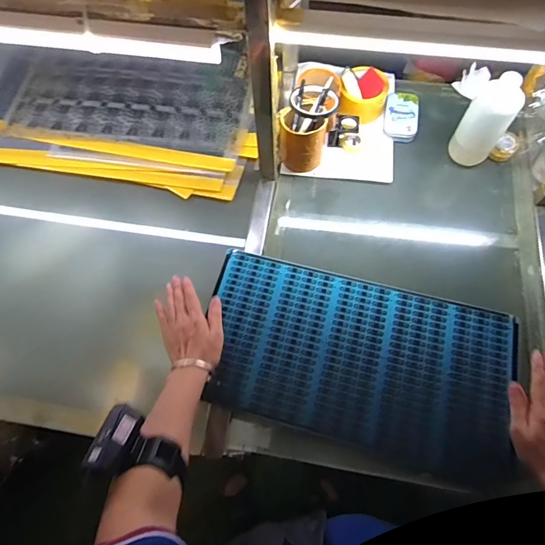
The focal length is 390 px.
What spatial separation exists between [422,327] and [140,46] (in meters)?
0.58

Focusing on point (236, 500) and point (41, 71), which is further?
point (236, 500)

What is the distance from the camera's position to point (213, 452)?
1.909 ft

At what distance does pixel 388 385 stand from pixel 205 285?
0.44 m

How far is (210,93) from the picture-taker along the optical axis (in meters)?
0.83

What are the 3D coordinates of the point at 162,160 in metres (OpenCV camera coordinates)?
(-0.217, -0.221, 0.766)

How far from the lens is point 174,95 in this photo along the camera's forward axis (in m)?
0.83

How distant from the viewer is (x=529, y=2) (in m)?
0.46

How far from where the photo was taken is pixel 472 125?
69.1 cm

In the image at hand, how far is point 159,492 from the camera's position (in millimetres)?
386

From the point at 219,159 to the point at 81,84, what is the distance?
393 mm

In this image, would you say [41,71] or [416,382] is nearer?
[416,382]

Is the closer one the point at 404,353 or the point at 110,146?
the point at 404,353

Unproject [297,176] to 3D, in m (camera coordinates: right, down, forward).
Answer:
(0.049, -0.186, 0.750)

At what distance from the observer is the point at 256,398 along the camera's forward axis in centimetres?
59.0

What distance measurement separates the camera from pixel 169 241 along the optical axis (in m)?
0.88

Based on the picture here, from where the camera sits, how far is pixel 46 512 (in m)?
1.01

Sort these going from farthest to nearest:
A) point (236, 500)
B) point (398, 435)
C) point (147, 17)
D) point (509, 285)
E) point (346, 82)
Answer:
point (236, 500) → point (346, 82) → point (509, 285) → point (398, 435) → point (147, 17)

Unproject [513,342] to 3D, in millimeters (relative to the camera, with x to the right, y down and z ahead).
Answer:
(382, 111, 615)

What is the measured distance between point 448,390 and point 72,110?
903 millimetres

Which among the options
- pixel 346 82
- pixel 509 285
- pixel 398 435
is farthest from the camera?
pixel 346 82

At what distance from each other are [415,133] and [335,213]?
236 mm

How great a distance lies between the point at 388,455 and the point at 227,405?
24.5 cm
